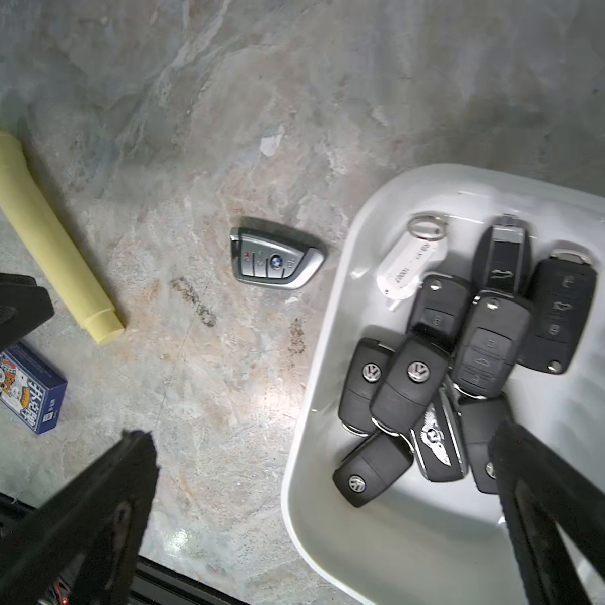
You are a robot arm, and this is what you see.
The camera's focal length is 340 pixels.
Input: Does the car key at (372, 467) or the box at (22, 381) sit farther from the camera?
Output: The box
Input: Taking depth into account, what's the distance between the car key at (372, 467) and the box at (22, 381)?
Output: 36.3 cm
Input: Measure the car key at (372, 467) for me, longest side.
Output: 6.3 cm
